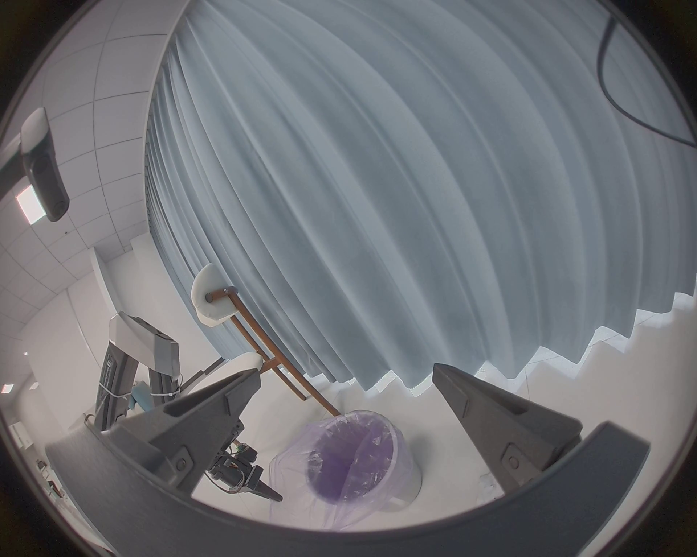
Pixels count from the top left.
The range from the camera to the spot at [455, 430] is 41.5 centimetres.
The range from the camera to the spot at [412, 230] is 43.2 centimetres.
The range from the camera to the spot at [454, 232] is 37.1 centimetres.
